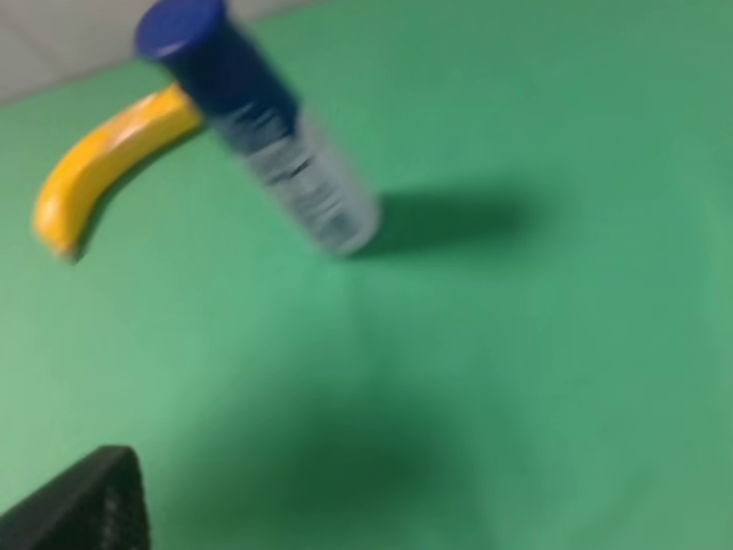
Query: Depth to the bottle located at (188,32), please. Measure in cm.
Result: Estimated at 34.1 centimeters.
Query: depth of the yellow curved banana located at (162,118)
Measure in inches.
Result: 22.8 inches or so.
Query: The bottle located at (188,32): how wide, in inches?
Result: Looks like 1.6 inches.
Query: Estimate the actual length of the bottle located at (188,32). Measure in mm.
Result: Roughly 170 millimeters at its longest.
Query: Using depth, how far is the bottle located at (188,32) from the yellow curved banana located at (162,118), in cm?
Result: It comes to 25.5 centimeters.
